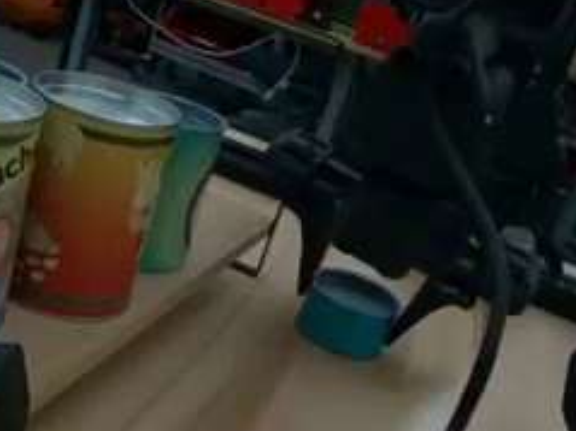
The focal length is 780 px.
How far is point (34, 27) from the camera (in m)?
4.273
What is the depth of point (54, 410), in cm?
35.8
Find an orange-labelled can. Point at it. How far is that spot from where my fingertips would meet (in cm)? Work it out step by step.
Where the fingertips would meet: at (313, 392), depth ≈ 11.0 cm
Orange-labelled can: at (109, 124), depth ≈ 33.4 cm
Forward = object depth - fingertip depth = 33.4 - 11.0 = 22.4 cm
Right of the fingertips ≈ -6.6 cm
Down from the fingertips ≈ -7.5 cm
Total distance = √(forward² + right² + down²) = √(22.4² + (-6.6)² + (-7.5)²) = 24.5 cm
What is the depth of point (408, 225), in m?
0.422
